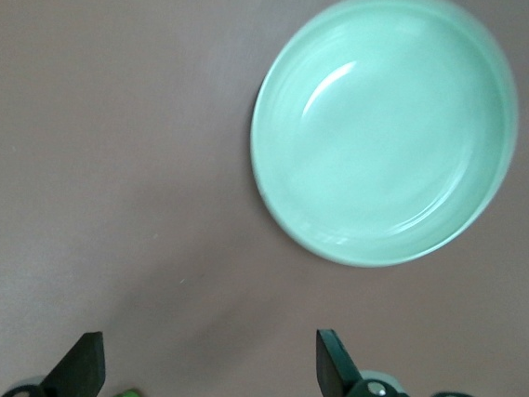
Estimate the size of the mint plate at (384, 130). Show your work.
Physical size ~ 21.5 cm
Edges: (294, 240), (473, 17)
Apparent size = sqrt((473 - 294)**2 + (240 - 17)**2) = 286 px
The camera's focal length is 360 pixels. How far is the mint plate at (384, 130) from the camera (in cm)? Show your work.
Distance from the camera = focal length * physical size / apparent size = 360 * 21.5 / 286 = 27.1 cm
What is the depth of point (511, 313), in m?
0.326
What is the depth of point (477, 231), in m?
0.312
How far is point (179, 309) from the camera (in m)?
0.315
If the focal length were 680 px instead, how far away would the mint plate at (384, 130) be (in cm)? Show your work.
Distance from the camera = focal length * physical size / apparent size = 680 * 21.5 / 286 = 51.1 cm
